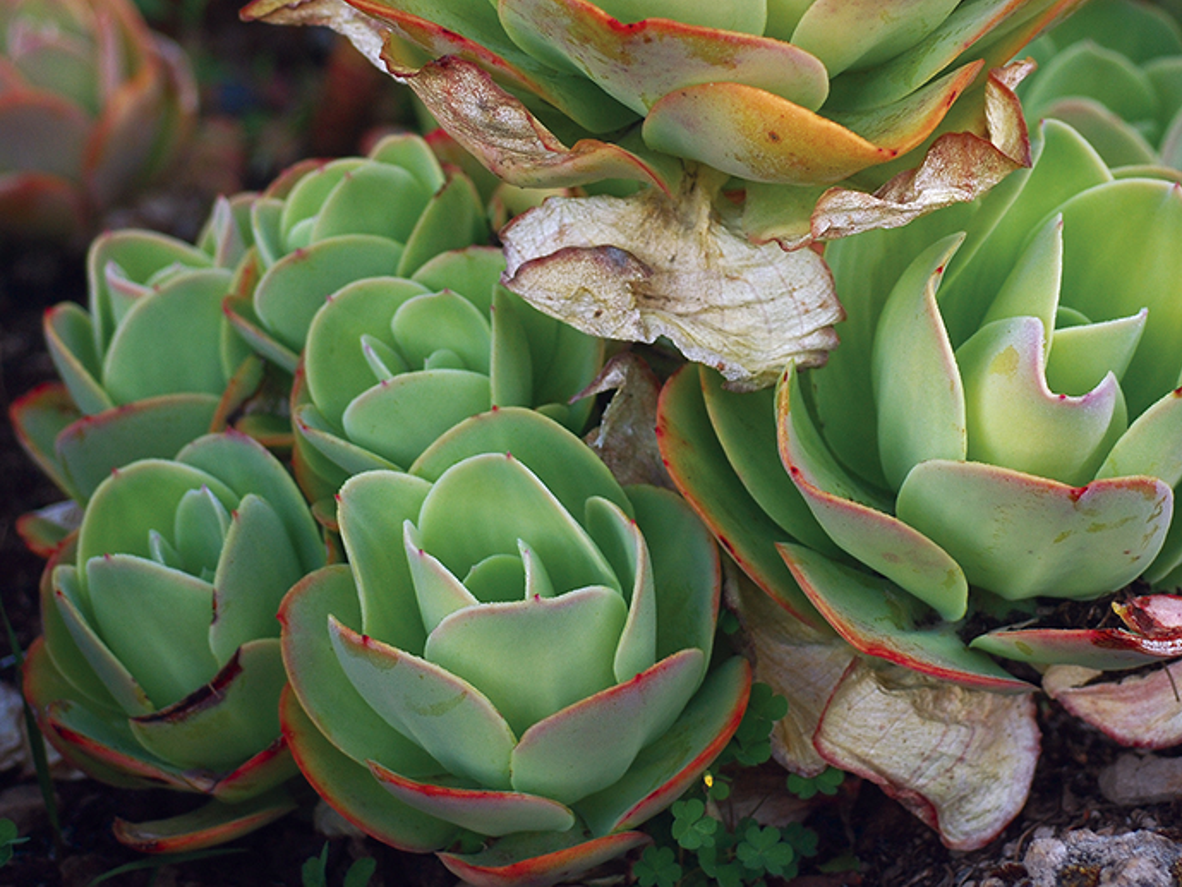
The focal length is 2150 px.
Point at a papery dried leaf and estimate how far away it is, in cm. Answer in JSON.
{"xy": [675, 280], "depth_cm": 46.0}
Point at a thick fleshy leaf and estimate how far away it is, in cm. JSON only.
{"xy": [796, 131], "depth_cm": 42.8}
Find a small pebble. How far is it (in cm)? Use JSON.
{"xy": [1146, 779], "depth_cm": 51.8}
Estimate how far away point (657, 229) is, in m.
0.465
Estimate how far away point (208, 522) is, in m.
0.506
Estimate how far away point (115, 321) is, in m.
0.579
